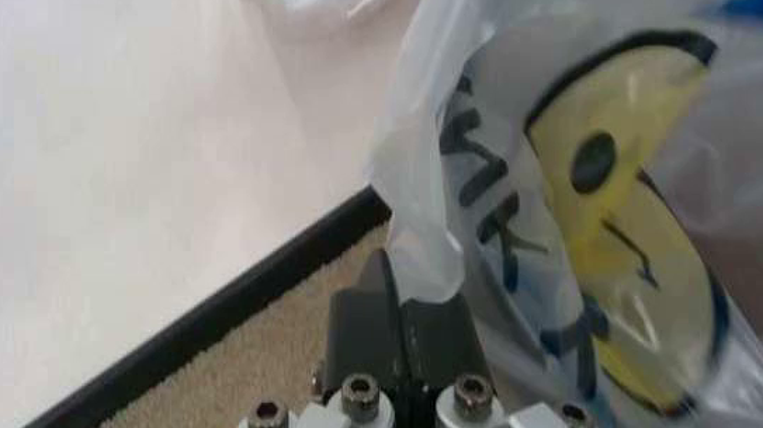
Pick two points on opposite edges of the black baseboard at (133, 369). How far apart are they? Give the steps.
Actual size ≈ 4.0 cm
Edges: (125, 357), (147, 389)
Size in pixels = √((147 − 125)² + (389 − 357)²) = 39 px
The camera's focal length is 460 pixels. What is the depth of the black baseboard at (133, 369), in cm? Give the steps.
Depth = focal length × actual size ÷ size in pixels = 460 × 4.0 ÷ 39 = 47.2 cm
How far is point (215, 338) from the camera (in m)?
0.507
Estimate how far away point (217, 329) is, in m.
0.500
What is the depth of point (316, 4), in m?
0.320
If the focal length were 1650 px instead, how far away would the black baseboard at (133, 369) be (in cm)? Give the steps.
Depth = focal length × actual size ÷ size in pixels = 1650 × 4.0 ÷ 39 = 169.2 cm
